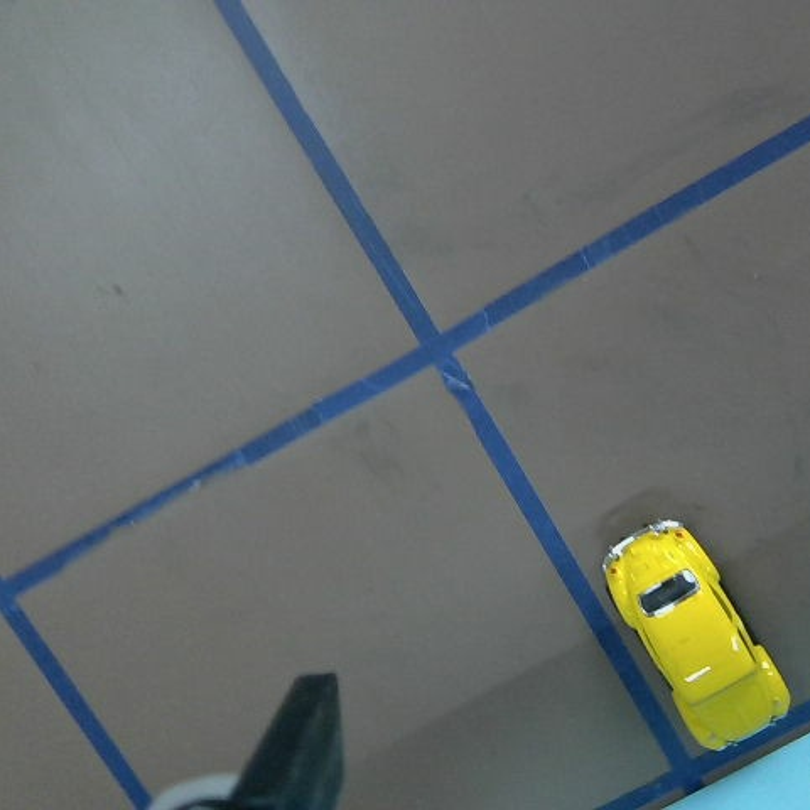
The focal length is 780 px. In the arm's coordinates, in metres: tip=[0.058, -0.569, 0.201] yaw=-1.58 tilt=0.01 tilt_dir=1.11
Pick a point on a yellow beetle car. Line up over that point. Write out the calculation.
Yellow beetle car: at (664, 581)
Spot straight below the gripper: (545, 491)
Offset right in the image ≈ 0.049 m
Offset up in the image ≈ -0.035 m
Image right, in the arm's axes = (cos(yaw), sin(yaw)) = (cos(-1.58), sin(-1.58)) = (-0.009, -1.000)
Image up, in the arm's axes = (-sin(yaw), cos(yaw)) = (1.000, -0.009)
Move = offset right × image right + offset up × image up = 0.049 × (-0.009, -1.000) + (-0.035) × (1.000, -0.009) = (-0.035, -0.049) m
Target = tip + move = (0.058, -0.569) + (-0.035, -0.049) = (0.023, -0.618) m
Distance to move = √((-0.035)² + (-0.049)²) = 0.060 m
Lined up before the move (within 0.02 m)? 0.060 ≥ 0.02, so no
